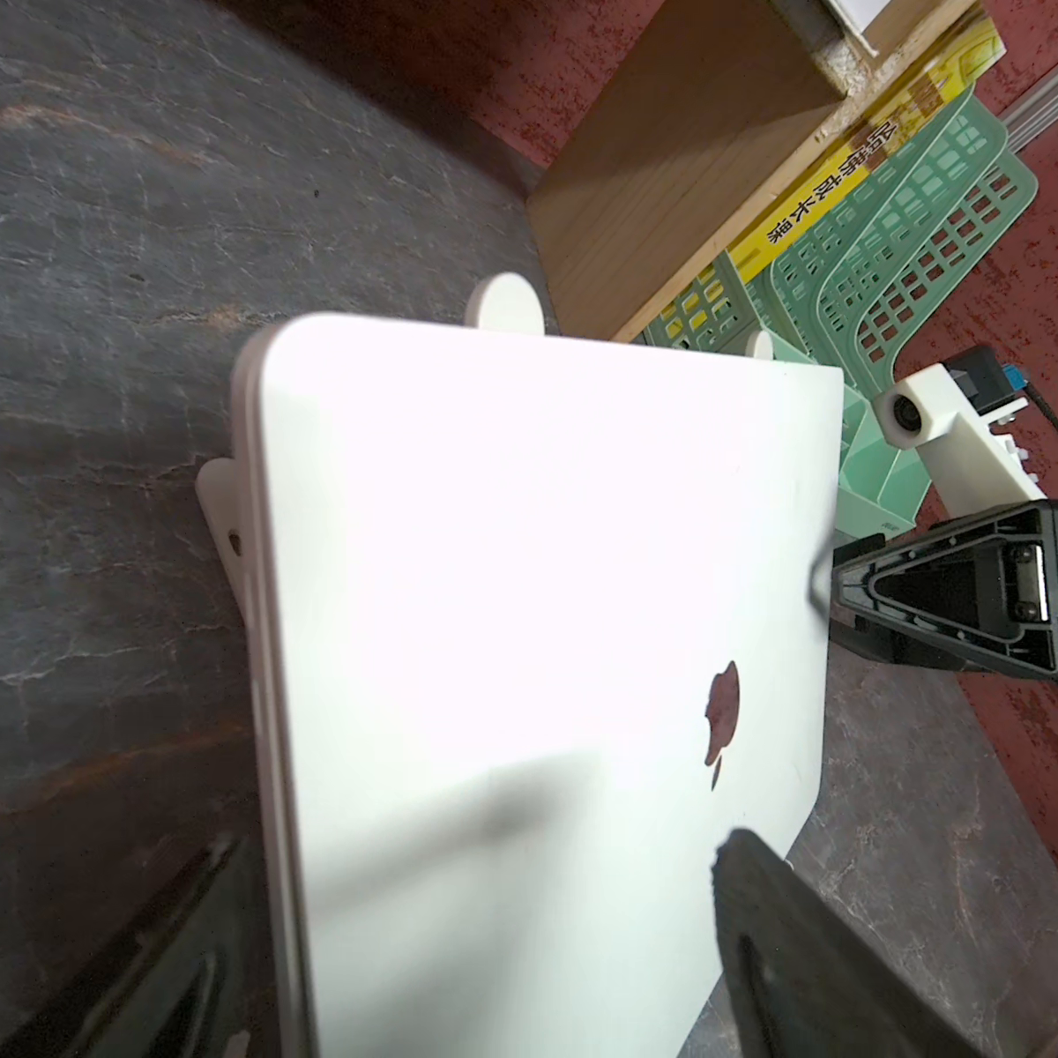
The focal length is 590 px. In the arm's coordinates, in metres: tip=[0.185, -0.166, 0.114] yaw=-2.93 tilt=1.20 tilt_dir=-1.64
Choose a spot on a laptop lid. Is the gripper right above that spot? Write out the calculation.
Laptop lid: at (513, 595)
Where the gripper would land: (468, 863)
Gap right in the image ≈ -0.004 m
Gap up in the image ≈ 0.037 m
Image right, in the arm's axes = (cos(yaw), sin(yaw)) = (cos(-2.93), sin(-2.93)) = (-0.978, -0.210)
Image up, in the arm's axes = (-sin(yaw), cos(yaw)) = (0.210, -0.978)
Move = gap right × image right + gap up × image up = -0.004 × (-0.978, -0.210) + 0.037 × (0.210, -0.978) = (0.012, -0.035) m
New position = tip + move = (0.185, -0.166) + (0.012, -0.035) = (0.197, -0.201) m
Length of the move = √(0.012² + (-0.035)²) = 0.037 m
Lined up (within 0.02 m)? 0.037 ≥ 0.02, so no
